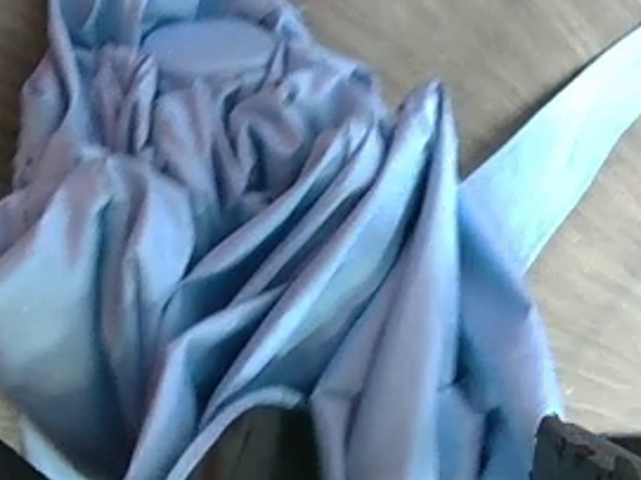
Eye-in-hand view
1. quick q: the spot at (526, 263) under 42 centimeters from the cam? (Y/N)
Y
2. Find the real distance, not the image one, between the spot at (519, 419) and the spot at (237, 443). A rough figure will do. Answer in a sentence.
As the crow flies, the spot at (519, 419) to the spot at (237, 443) is 5 centimeters.
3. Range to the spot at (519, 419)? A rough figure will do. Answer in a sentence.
The estimated depth of the spot at (519, 419) from the camera is 15 centimeters.
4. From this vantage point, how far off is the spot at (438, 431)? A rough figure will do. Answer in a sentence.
The spot at (438, 431) has a depth from the camera of 15 centimeters.
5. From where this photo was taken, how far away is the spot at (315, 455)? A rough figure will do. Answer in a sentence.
The camera is separated from the spot at (315, 455) by 14 centimeters.
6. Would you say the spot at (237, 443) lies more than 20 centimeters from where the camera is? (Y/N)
N
